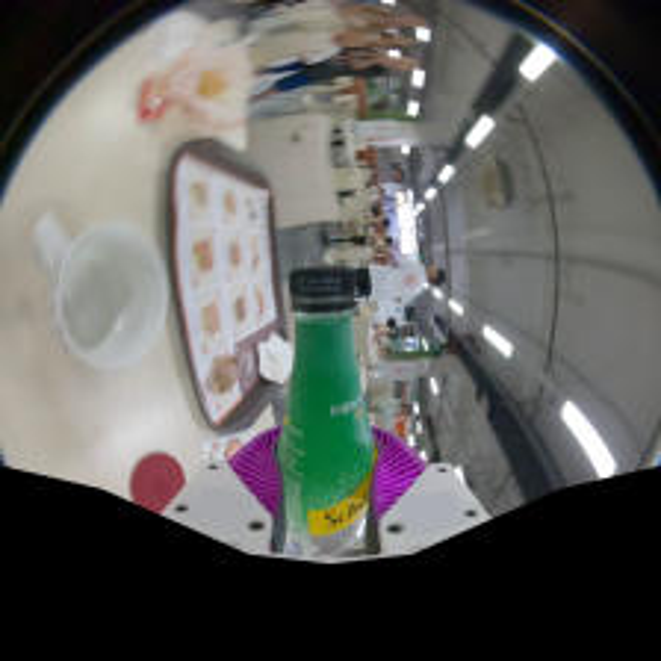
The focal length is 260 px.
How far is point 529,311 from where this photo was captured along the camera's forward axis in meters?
3.432

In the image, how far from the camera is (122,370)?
17.7cm

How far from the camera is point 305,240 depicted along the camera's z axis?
10.744ft

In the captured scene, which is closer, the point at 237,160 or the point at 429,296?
the point at 237,160

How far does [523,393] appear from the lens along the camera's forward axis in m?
3.576

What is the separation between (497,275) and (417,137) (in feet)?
13.194

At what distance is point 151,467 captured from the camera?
18.8 centimetres

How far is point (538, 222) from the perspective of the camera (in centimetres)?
278.2

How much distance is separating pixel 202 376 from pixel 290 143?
0.611 meters

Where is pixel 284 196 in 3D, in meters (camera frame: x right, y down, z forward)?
(-0.123, -0.344, 0.598)

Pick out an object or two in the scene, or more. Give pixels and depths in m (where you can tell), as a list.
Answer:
- clear plastic cup [107, 296]
- green bottle [329, 414]
- table [90, 178]
- tray [225, 272]: 0.347 m

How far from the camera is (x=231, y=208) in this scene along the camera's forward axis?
0.351 meters

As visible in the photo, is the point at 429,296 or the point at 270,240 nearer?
the point at 270,240

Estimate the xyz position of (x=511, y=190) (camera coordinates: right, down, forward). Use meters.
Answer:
(3.002, -2.315, 2.990)

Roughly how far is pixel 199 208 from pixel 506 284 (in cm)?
532.9

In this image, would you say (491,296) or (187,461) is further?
(491,296)

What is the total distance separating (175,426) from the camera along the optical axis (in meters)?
0.241

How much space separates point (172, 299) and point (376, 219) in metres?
4.349
